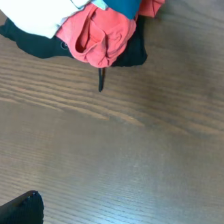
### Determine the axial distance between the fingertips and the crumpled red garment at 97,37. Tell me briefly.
Approx. 237 mm.

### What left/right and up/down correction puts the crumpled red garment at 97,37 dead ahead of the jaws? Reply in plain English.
Needs 59 mm to the left and 45 mm up to point at the crumpled red garment at 97,37.

